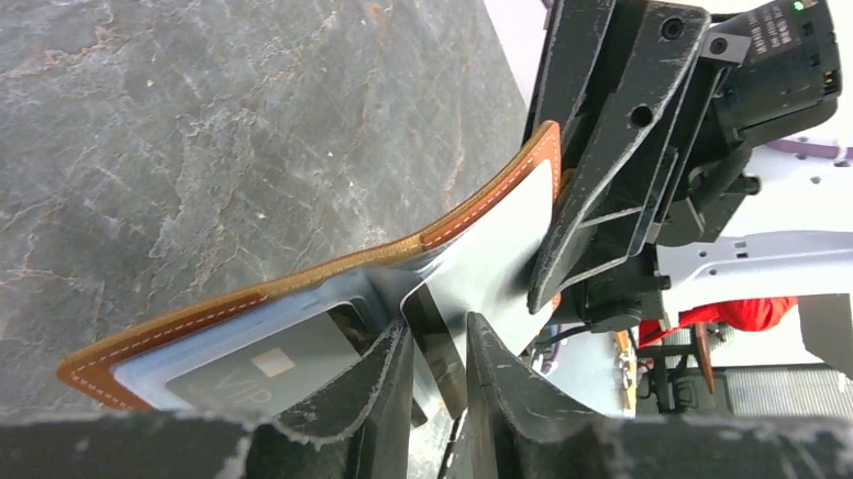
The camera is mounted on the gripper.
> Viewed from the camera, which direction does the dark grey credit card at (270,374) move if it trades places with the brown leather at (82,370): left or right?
Left.
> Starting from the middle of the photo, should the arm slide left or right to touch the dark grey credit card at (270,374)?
Left.
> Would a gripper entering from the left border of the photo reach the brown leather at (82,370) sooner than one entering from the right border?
Yes.
